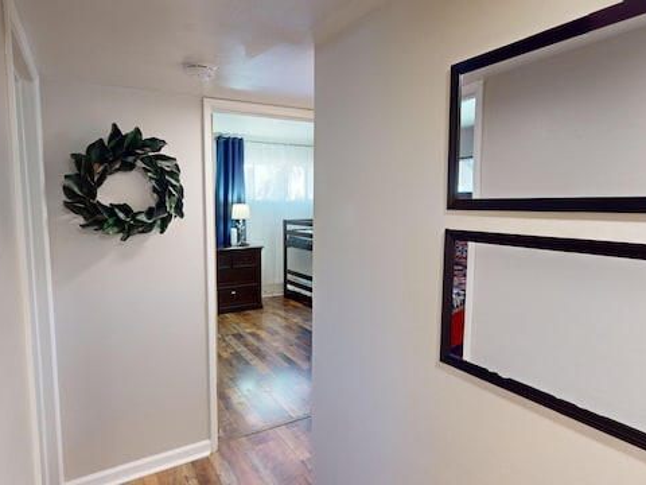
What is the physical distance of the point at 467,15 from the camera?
0.98 meters

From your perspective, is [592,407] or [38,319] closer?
[592,407]

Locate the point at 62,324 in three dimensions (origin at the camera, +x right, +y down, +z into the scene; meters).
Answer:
(-1.37, 0.43, 2.01)

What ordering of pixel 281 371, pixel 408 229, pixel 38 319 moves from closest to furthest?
pixel 408 229 → pixel 38 319 → pixel 281 371

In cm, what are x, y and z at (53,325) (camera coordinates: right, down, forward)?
(-140, 43, 197)

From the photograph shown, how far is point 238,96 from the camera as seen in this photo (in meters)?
2.25

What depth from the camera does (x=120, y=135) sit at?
2.01 meters

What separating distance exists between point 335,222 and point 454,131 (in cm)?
58

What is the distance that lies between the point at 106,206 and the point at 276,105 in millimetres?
1167

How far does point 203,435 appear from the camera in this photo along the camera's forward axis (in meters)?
2.44

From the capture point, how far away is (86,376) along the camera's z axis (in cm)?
209

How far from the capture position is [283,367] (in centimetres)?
365

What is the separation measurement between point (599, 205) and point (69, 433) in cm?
253

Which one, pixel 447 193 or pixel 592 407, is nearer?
pixel 592 407

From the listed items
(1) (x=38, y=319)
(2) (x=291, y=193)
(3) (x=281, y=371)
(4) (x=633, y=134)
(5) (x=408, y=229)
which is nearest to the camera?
(4) (x=633, y=134)

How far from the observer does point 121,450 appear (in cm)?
221

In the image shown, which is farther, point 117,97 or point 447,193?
point 117,97

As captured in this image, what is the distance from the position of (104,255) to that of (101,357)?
568 millimetres

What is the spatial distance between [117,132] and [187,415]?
1690 millimetres

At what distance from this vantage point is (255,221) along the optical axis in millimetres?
5910

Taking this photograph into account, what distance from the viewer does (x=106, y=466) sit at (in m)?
2.17

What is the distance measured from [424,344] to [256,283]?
441cm

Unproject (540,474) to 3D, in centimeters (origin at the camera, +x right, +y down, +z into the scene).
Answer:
(46, 49, 88)
